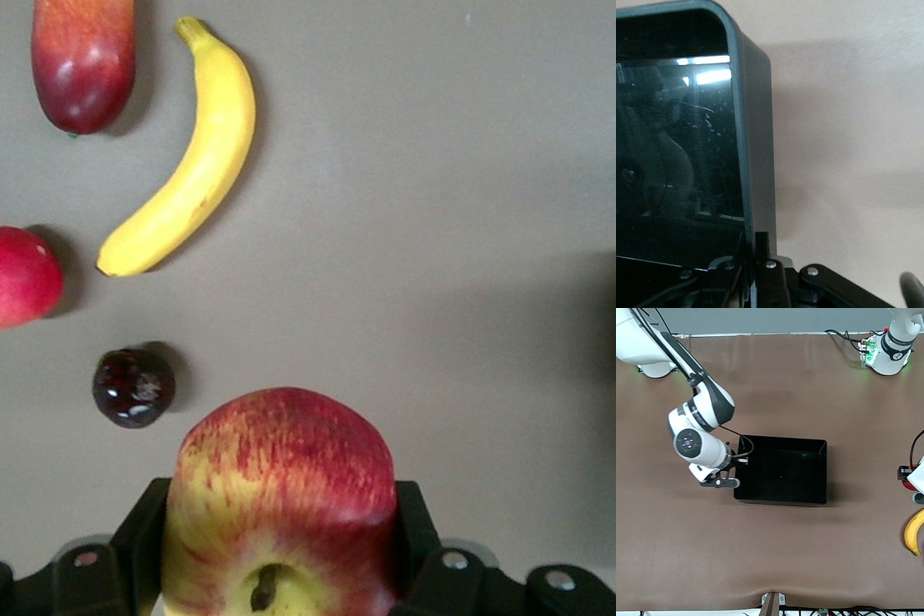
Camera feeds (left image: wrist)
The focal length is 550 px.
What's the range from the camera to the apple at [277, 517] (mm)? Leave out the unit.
124
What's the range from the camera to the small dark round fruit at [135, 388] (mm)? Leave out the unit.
404
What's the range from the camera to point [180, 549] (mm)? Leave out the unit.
130
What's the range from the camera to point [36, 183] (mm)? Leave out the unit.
432
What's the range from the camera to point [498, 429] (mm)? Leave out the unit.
416
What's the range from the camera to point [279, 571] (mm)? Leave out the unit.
130
